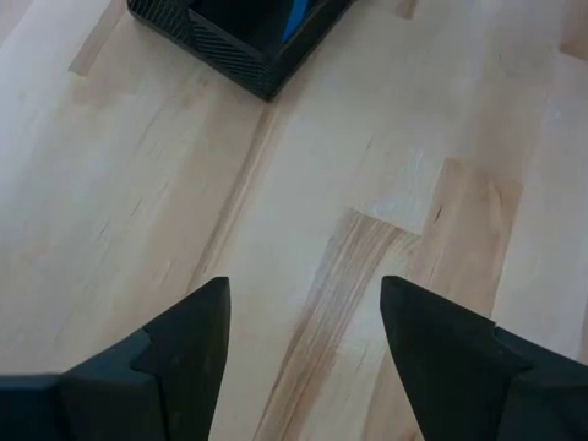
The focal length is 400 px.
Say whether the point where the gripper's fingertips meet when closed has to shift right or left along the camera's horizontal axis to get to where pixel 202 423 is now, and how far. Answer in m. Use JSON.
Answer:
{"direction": "left", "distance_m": 0.022}

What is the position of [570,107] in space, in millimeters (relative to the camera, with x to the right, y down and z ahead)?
(158, -65, 236)

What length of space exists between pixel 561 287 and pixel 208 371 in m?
0.197

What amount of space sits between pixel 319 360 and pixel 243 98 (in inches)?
5.76

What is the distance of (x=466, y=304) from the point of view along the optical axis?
201 millimetres

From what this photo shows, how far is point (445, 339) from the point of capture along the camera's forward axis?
7.5 cm

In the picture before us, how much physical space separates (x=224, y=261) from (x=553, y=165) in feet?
0.610

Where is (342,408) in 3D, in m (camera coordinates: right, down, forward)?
(0.022, 0.087, 0.184)

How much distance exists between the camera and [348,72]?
0.765ft

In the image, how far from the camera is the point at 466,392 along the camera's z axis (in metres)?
0.069

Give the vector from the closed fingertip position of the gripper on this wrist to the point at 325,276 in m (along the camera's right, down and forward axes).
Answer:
(0.012, 0.008, 0.090)

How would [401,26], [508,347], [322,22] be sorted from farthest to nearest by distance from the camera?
[401,26] → [322,22] → [508,347]

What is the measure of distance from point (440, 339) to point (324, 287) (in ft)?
0.403

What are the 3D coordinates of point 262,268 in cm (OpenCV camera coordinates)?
(-1.6, 2.4, 19.9)

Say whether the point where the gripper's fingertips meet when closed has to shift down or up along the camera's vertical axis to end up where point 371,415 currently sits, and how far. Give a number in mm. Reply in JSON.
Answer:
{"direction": "down", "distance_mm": 70}

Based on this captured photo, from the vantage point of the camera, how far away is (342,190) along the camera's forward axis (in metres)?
0.213

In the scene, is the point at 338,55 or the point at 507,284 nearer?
the point at 507,284

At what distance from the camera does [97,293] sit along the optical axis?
19.0cm

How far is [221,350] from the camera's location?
0.091m

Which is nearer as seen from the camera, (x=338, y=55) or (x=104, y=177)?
(x=104, y=177)

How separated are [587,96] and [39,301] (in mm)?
320

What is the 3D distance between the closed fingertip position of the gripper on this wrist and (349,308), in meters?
0.093

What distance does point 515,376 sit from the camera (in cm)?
5.8

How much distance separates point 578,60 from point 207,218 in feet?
0.780

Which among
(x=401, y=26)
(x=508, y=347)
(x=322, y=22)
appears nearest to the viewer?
(x=508, y=347)

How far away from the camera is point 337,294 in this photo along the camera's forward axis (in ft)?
0.649

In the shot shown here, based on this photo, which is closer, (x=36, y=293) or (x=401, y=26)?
(x=36, y=293)
